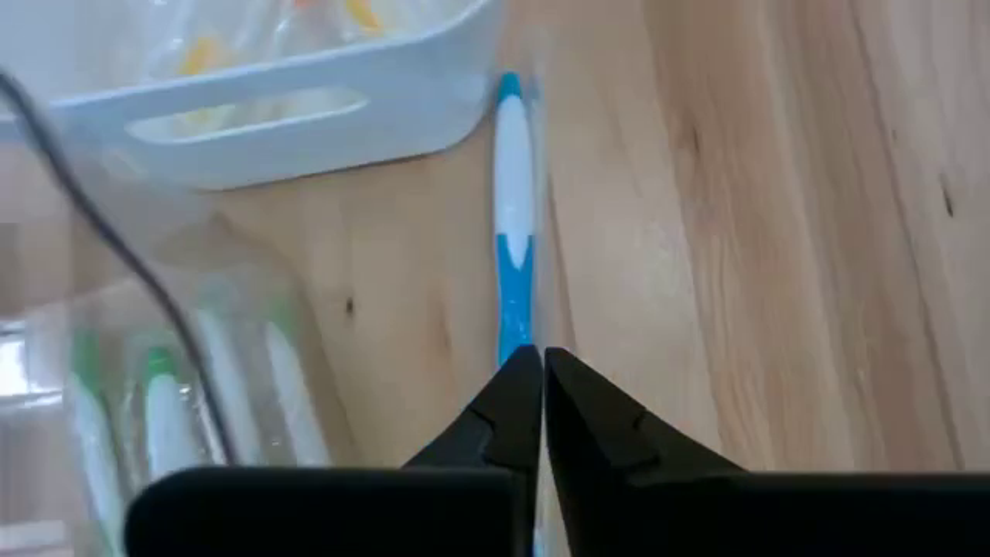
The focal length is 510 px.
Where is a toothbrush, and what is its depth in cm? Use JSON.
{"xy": [514, 144], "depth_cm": 17.2}
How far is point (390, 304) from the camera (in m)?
0.177
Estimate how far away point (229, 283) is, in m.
0.179
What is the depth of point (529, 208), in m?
0.171
